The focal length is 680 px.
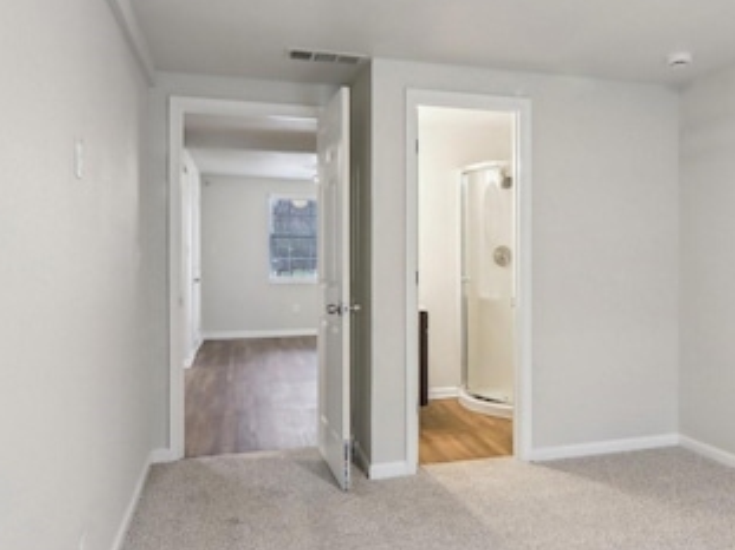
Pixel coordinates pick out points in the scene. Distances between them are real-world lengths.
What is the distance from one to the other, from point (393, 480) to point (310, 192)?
708 centimetres

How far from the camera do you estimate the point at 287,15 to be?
3062 millimetres

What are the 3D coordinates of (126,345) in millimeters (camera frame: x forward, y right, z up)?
(3300, -1061, -317)

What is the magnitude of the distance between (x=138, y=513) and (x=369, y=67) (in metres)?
2.50

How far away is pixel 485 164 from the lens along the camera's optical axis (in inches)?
211

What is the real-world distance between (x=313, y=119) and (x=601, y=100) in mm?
1848

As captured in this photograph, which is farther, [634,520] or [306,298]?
[306,298]

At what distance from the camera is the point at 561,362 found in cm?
392

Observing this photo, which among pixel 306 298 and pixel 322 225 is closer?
pixel 322 225

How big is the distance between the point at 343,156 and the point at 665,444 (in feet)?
8.58

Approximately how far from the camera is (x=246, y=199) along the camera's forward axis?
10144 mm

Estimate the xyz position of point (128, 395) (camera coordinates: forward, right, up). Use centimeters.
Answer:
(337, -107, -55)

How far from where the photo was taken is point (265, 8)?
299 cm

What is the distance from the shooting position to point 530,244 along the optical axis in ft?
12.6

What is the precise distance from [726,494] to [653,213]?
169 centimetres

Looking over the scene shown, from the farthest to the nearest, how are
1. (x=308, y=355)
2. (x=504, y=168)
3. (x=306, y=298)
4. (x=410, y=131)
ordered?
(x=306, y=298) > (x=308, y=355) > (x=504, y=168) > (x=410, y=131)

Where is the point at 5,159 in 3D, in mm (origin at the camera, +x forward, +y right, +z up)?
(1601, -760, 251)

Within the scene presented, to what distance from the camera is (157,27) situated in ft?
10.9

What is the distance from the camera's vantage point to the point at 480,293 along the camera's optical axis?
5.49 metres

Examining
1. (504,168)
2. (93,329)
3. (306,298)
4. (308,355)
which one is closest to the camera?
(93,329)

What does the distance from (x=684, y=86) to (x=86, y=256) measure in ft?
11.2

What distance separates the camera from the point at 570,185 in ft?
12.8

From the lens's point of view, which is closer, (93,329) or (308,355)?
(93,329)
